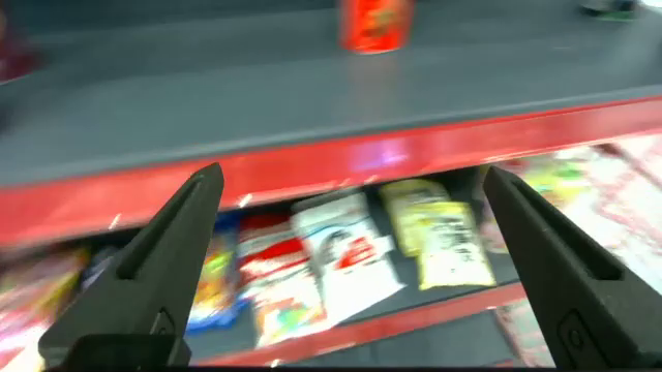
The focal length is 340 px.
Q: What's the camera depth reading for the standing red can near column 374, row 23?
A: Approximately 36.8 cm.
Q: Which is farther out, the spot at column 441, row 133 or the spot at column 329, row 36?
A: It would be the spot at column 329, row 36.
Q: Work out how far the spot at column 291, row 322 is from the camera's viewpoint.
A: Close to 58.1 cm.
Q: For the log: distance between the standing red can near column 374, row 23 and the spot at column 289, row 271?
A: Approximately 42.4 cm.
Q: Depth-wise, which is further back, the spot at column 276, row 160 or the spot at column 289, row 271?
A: I think the spot at column 289, row 271.
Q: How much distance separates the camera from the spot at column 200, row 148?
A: 26.9 cm.
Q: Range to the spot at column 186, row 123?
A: I'd say 29.4 cm.
